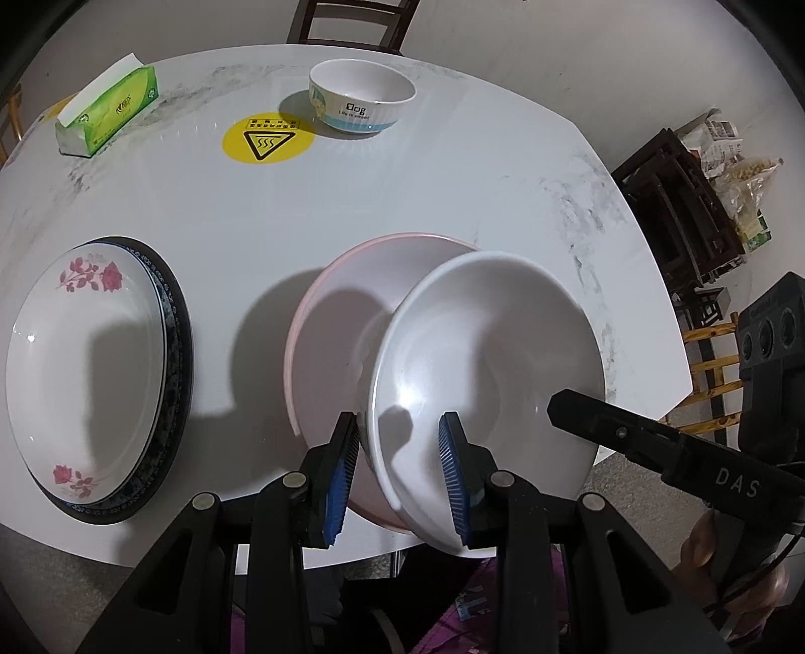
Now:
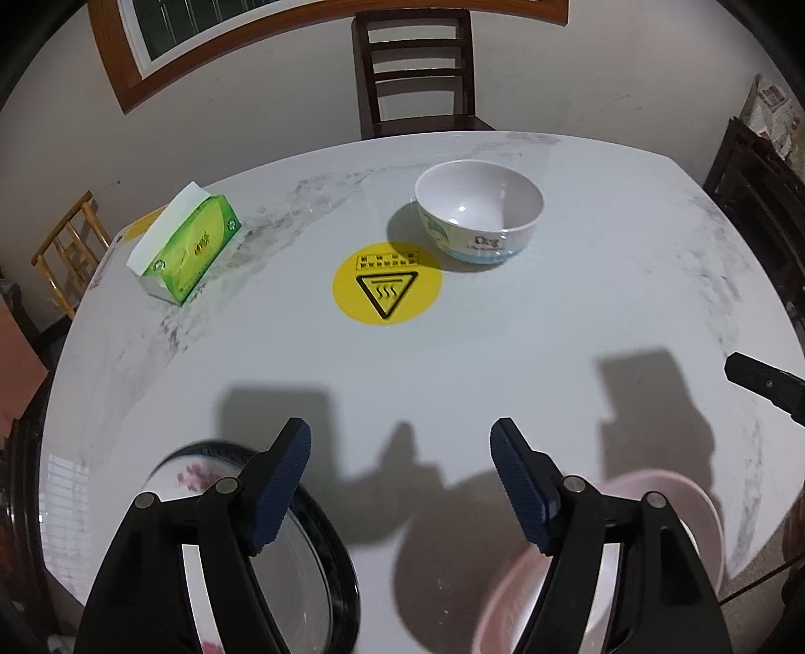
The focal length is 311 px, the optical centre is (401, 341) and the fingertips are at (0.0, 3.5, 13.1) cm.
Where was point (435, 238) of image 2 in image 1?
[315, 106]
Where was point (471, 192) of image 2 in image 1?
[360, 86]
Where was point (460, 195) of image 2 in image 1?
[348, 85]
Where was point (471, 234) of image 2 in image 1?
[344, 100]
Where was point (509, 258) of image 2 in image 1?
[374, 131]
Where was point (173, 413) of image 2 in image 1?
[65, 242]
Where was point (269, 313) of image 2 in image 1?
[165, 156]
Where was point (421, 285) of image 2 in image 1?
[295, 142]
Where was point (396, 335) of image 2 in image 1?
[264, 171]
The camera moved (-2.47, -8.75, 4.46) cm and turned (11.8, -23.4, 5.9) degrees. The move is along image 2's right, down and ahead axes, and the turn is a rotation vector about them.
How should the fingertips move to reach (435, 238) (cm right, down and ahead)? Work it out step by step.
Match in image 1: (315, 106)
Lens distortion: too large to triangulate
Depth ≈ 25.4 cm
Right of the camera ≈ 2.9 cm
Down from the camera ≈ -8.9 cm
Offset = (right, down, depth) − fingertips = (2.9, -8.9, 25.4) − (0.0, 3.5, 13.1) = (2.9, -12.4, 12.3) cm
Is that point where the fingertips would close? no
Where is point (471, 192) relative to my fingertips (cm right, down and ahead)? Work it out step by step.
Match in image 1: (360, 86)
Lens distortion: too large to triangulate
Depth ≈ 28.7 cm
Right of the camera ≈ 7.2 cm
Down from the camera ≈ -15.3 cm
Offset = (right, down, depth) − fingertips = (7.2, -15.3, 28.7) − (0.0, 3.5, 13.1) = (7.2, -18.8, 15.6) cm
Is that point where the fingertips would close? no
